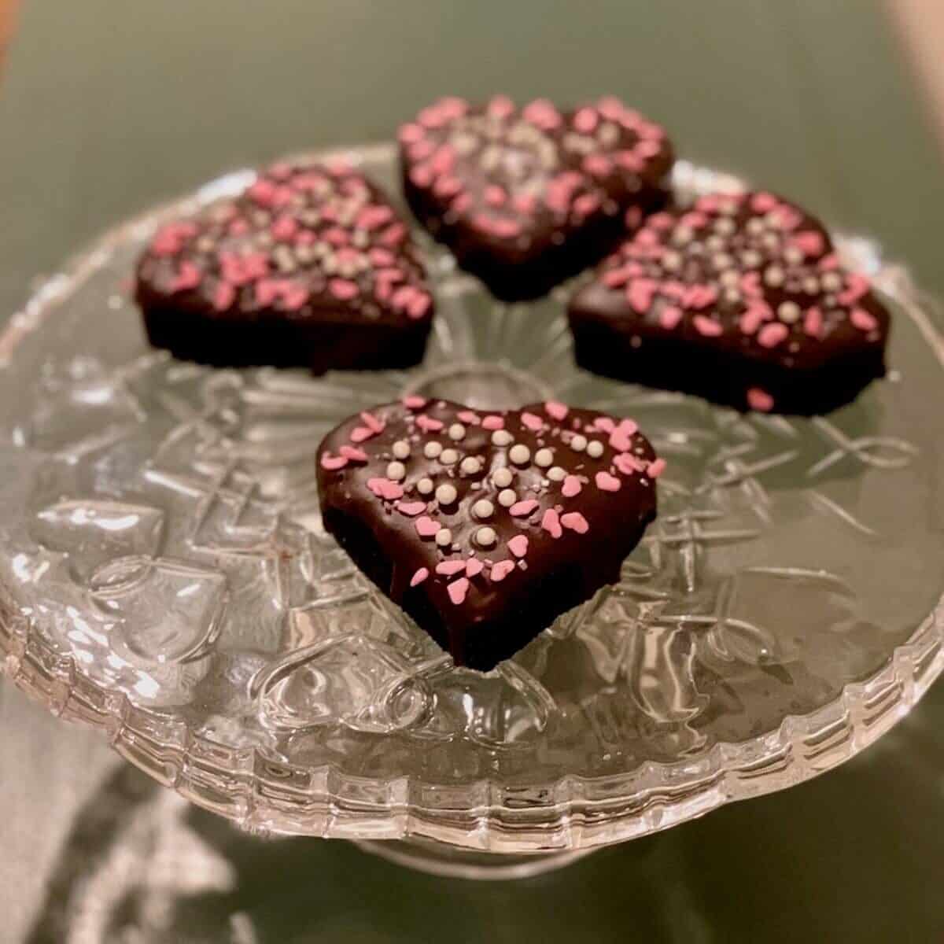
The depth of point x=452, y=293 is forty-five centimetres.
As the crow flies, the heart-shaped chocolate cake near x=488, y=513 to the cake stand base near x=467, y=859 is nine centimetres.
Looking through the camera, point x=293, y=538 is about thirty-eight centimetres away.
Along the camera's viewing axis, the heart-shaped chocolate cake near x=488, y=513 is thirty-six centimetres out.
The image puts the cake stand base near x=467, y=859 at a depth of thirty-nine centimetres.
